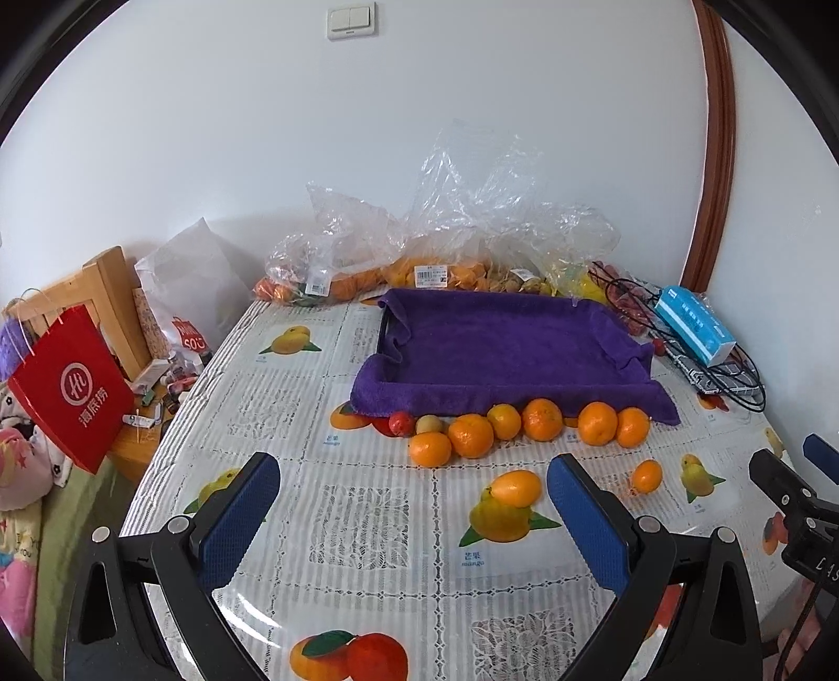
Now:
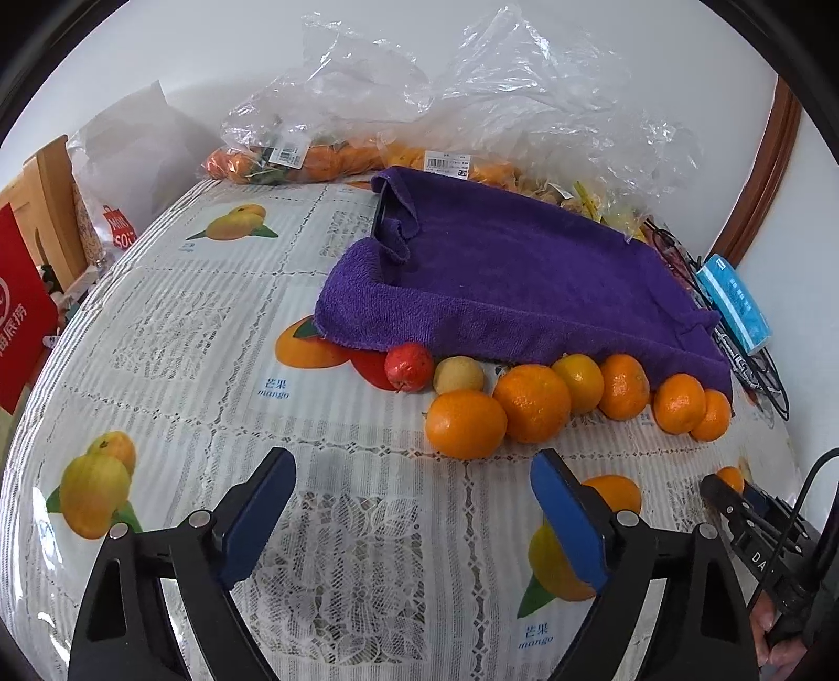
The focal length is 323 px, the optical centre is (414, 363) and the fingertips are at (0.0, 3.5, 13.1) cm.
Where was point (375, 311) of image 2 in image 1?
[381, 396]
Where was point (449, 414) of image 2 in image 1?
[419, 445]
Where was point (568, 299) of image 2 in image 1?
[513, 366]
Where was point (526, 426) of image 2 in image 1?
[462, 448]
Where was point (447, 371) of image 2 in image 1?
[419, 423]
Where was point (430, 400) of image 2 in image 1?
[412, 439]
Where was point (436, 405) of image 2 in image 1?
[413, 441]
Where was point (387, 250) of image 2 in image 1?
[388, 357]
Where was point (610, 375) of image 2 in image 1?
[528, 413]
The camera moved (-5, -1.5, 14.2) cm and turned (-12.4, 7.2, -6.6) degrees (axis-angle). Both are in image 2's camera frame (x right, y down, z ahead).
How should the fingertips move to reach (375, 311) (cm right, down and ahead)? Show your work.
In image 1: (381, 396)
Lens distortion: small
Corrected for the turn = (381, 396) rotated by (12.4, -7.2, 6.6) degrees = (339, 319)
Disparity in x = 339 − 375 = -36 px
Pixels from centre = 339 − 414 = -75 px
Depth = (focal length × move right − pixels from centre × move ahead) ÷ disparity = (323 × (-5) − (-75) × 14.2) ÷ (-36) = (-1615 − (-1065)) ÷ (-36) = -550 ÷ (-36) = 15.3 cm
Right of the camera = (x − centre x) × depth ÷ focal length = (375 − 414) × 15.3 ÷ 323 = -1.8 cm
Down from the camera = (y − centre y) × depth ÷ focal length = (311 − 363) × 15.3 ÷ 323 = -2.5 cm
Offset = (right, down, depth) − fingertips = (-1.8, -2.5, 15.3) − (0.0, 3.5, 13.1) = (-1.8, -6.0, 2.2) cm
Is that point where the fingertips would close? no
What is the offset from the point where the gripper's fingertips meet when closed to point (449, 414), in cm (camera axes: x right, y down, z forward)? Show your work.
In image 1: (419, 445)
Lens distortion: small
Corrected for the turn = (419, 445) rotated by (12.4, -7.2, 6.6) degrees = (373, 372)
Disparity in x = 373 − 449 = -76 px
Pixels from centre = 373 − 414 = -41 px
Depth = (focal length × move right − pixels from centre × move ahead) ÷ disparity = (323 × (-5) − (-41) × 14.2) ÷ (-76) = (-1615 − (-582.2)) ÷ (-76) = -1032.8 ÷ (-76) = 13.6 cm
Right of the camera = (x − centre x) × depth ÷ focal length = (449 − 414) × 13.6 ÷ 323 = 1.5 cm
Down from the camera = (y − centre y) × depth ÷ focal length = (414 − 363) × 13.6 ÷ 323 = 2.1 cm
Offset = (right, down, depth) − fingertips = (1.5, 2.1, 13.6) − (0.0, 3.5, 13.1) = (1.5, -1.4, 0.5) cm
Is that point where the fingertips would close? maybe
